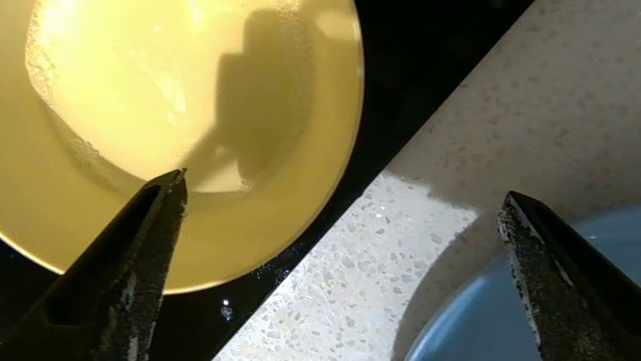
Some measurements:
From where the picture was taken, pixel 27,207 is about 0.14 m away.
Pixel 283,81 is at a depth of 0.16 m.
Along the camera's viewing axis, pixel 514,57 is 0.16 m out.
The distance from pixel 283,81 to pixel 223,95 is 0.02 m.
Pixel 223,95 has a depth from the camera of 0.16 m.
